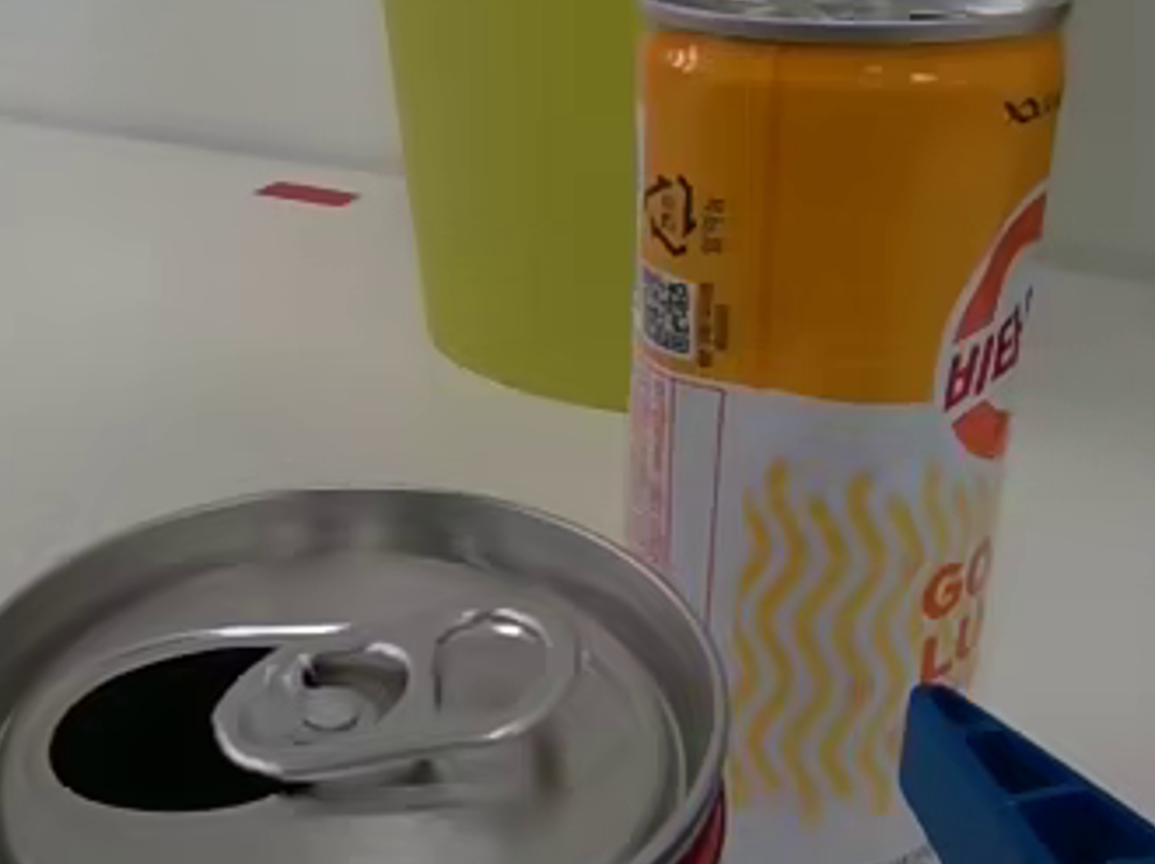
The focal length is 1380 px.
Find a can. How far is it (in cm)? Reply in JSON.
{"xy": [841, 225], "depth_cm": 15.9}
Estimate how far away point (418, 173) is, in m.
0.389
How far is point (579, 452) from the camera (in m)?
0.345
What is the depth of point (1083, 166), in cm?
45.0
